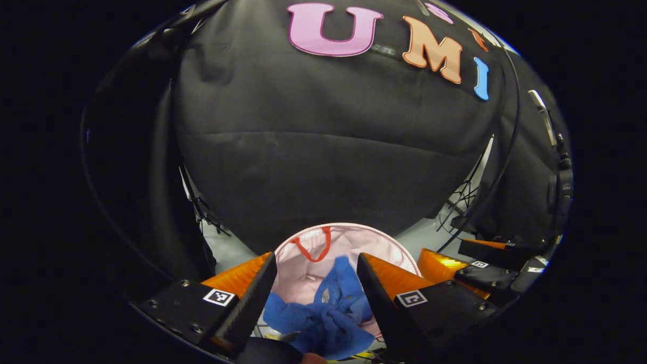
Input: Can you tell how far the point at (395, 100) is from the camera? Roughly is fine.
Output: 17 inches
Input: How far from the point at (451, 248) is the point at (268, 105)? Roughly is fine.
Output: 53 inches
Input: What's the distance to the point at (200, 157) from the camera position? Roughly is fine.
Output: 16 inches
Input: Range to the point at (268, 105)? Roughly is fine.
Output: 16 inches
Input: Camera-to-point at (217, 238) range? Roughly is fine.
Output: 30 inches
